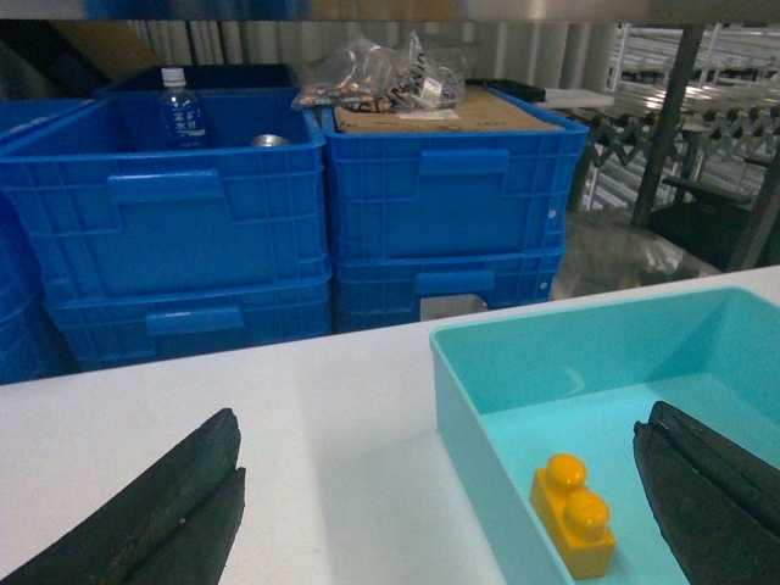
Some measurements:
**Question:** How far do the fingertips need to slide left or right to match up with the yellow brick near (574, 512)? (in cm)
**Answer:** 9.7 cm right

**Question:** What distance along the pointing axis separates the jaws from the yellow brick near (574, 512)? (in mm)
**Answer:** 117 mm

